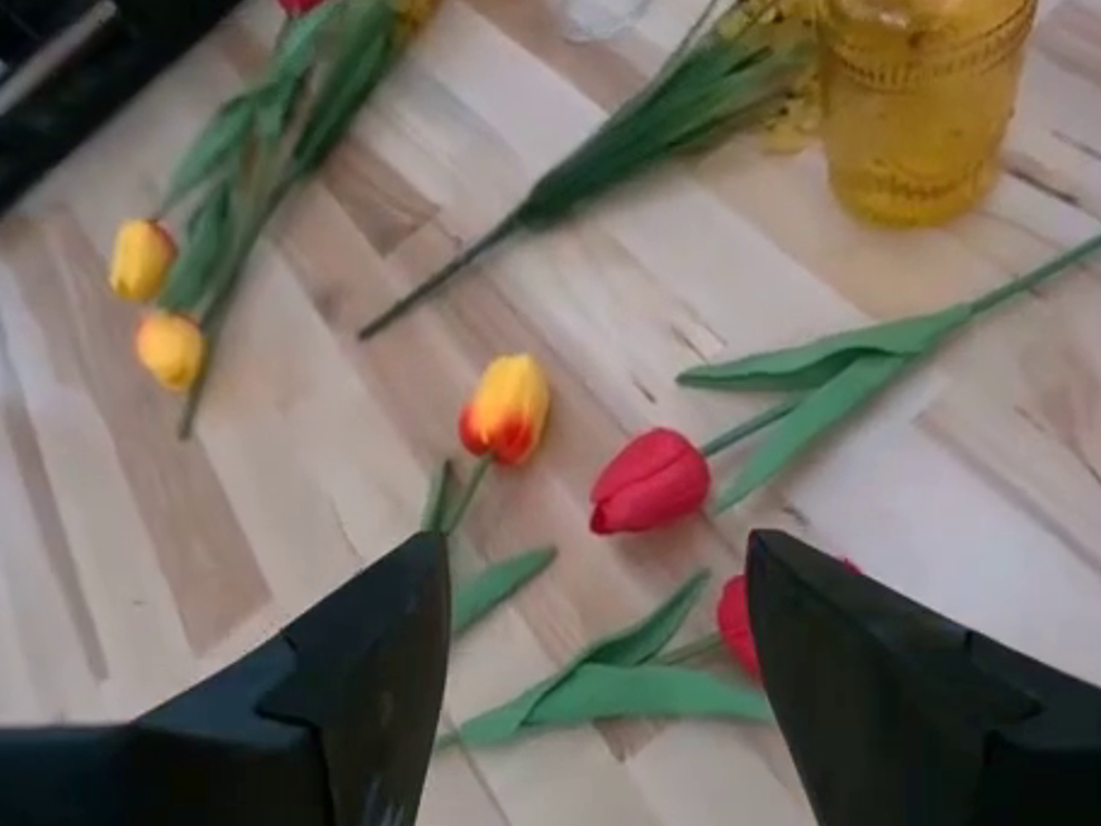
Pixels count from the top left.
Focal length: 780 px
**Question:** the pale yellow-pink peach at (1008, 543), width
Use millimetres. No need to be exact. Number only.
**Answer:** Not in frame

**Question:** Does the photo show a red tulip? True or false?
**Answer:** True

